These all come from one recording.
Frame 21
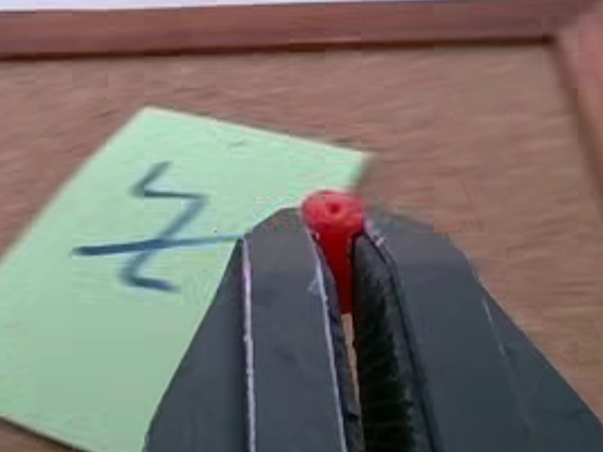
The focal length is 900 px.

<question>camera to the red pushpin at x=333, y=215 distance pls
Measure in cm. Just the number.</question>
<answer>9.5</answer>
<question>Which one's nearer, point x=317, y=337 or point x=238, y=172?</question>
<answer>point x=317, y=337</answer>
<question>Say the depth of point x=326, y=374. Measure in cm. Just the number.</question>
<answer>6.9</answer>
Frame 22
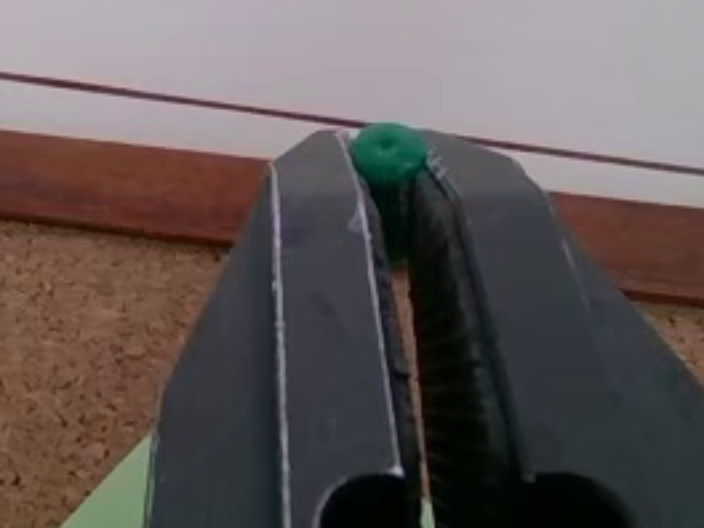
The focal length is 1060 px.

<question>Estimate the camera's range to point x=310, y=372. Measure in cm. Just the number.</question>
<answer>6.7</answer>
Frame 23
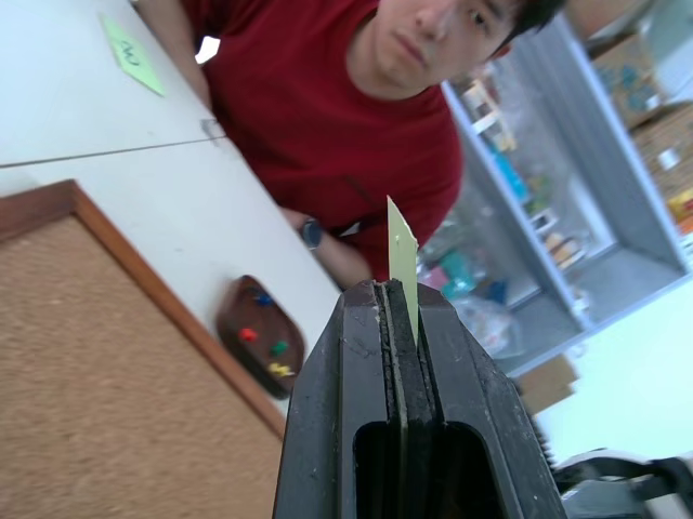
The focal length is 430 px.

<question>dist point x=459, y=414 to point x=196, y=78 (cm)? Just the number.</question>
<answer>68.8</answer>
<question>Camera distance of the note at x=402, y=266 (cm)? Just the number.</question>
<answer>9.0</answer>
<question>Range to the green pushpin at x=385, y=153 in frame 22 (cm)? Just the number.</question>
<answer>9.5</answer>
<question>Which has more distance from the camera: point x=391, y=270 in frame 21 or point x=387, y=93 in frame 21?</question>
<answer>point x=387, y=93 in frame 21</answer>
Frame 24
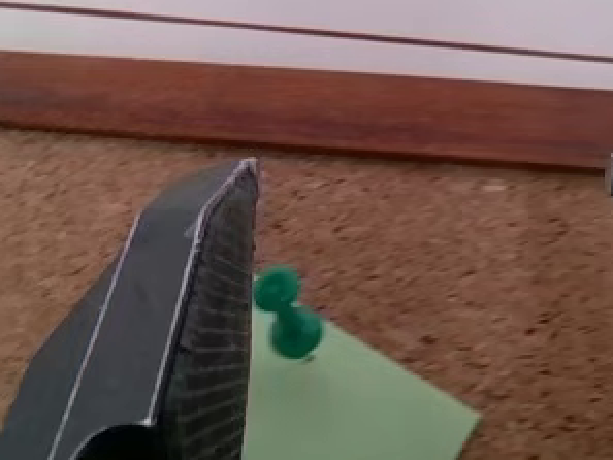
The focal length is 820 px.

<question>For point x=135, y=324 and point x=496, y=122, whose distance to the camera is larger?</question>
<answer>point x=496, y=122</answer>
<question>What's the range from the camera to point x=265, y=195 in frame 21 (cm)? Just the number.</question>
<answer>16.6</answer>
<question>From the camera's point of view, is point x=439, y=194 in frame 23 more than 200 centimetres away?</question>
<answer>no</answer>
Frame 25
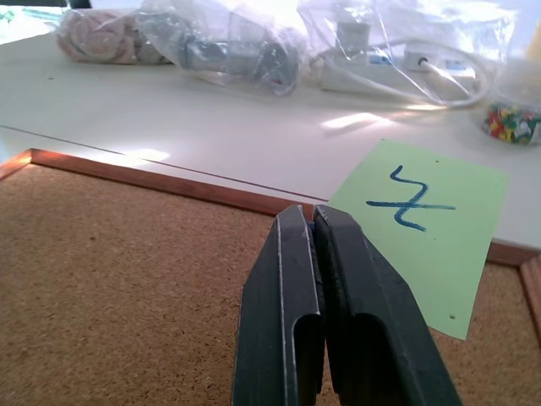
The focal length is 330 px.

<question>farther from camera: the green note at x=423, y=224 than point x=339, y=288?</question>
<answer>yes</answer>
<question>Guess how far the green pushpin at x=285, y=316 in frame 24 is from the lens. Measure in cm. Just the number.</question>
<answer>11.5</answer>
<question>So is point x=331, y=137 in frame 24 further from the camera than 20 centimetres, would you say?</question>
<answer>no</answer>
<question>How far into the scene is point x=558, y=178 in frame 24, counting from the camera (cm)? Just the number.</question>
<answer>13.6</answer>
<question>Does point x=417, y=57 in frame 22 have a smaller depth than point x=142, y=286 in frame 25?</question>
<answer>no</answer>
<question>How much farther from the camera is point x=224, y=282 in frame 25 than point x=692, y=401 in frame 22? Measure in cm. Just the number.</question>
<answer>11.1</answer>
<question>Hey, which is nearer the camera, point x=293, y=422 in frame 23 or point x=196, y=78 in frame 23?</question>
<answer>point x=293, y=422 in frame 23</answer>
